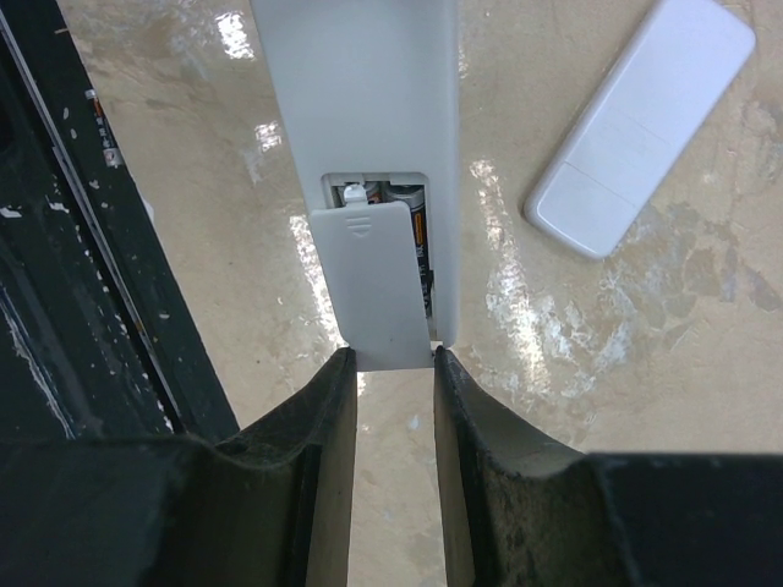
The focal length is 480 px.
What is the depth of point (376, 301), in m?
0.134
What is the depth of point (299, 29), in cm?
8.7
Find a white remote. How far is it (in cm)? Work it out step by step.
Pixel: (691, 45)
Edge pixels: (597, 94), (680, 151)
Size in the image = √((680 − 597)² + (151 − 94)²) = 101 px
True size ≈ 5.2 cm
Distance = focal length × true size ÷ size in the image = 480 × 5.2 ÷ 101 = 24.7 cm
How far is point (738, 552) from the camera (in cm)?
3.0
